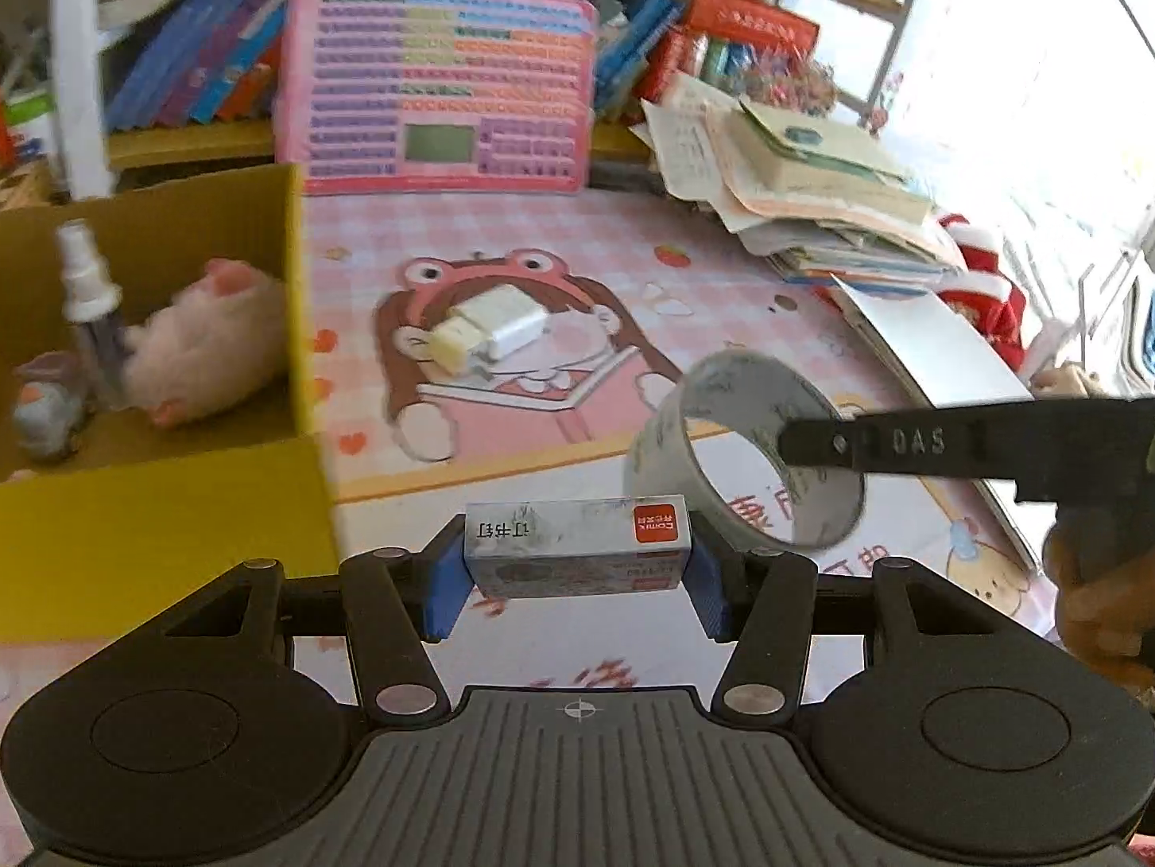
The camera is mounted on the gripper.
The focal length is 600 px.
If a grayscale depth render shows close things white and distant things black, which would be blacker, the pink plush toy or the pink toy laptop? the pink toy laptop
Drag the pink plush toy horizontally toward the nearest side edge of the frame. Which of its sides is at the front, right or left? left
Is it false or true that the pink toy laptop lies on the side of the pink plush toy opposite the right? false
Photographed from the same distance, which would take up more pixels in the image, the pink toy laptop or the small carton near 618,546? the pink toy laptop
